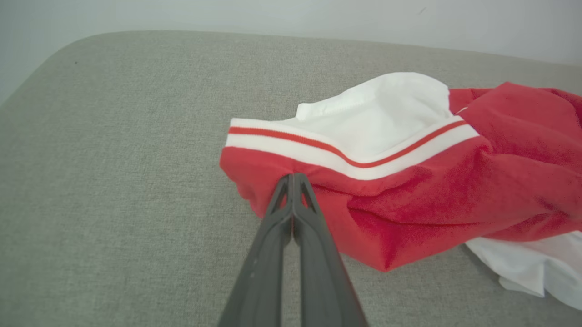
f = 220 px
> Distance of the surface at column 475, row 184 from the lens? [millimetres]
114
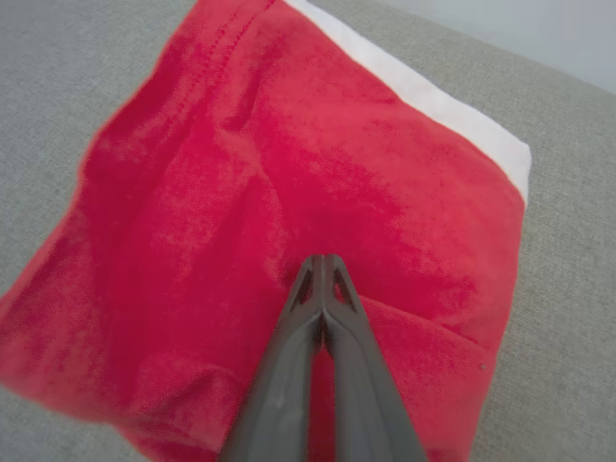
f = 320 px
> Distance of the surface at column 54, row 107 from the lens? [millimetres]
184
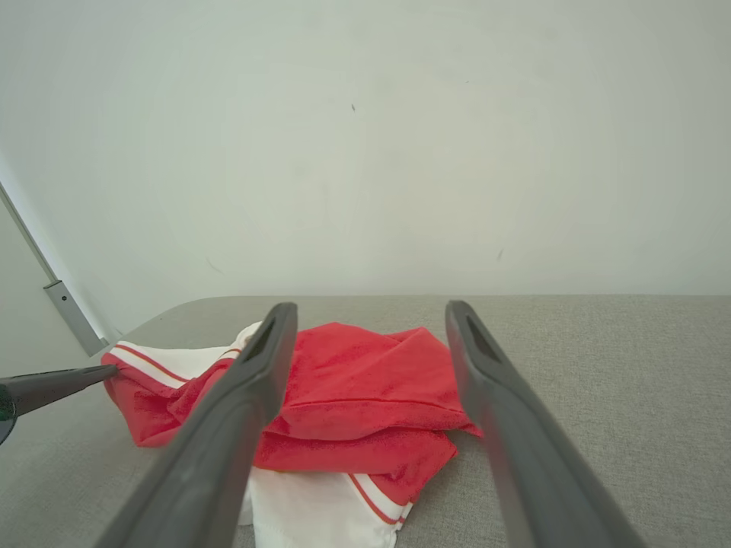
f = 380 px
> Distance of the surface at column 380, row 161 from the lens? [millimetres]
541
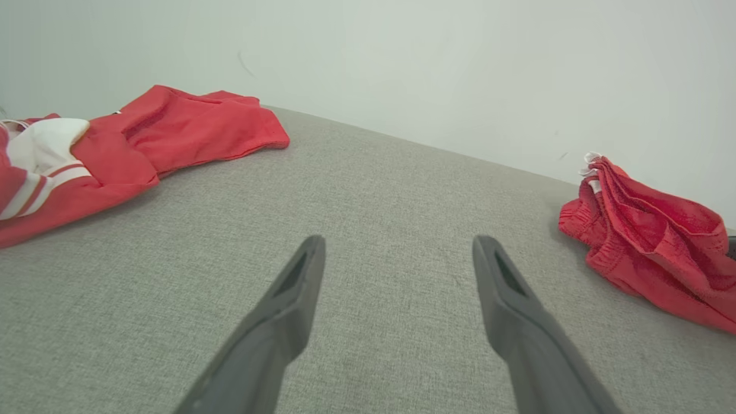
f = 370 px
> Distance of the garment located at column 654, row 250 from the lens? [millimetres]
252
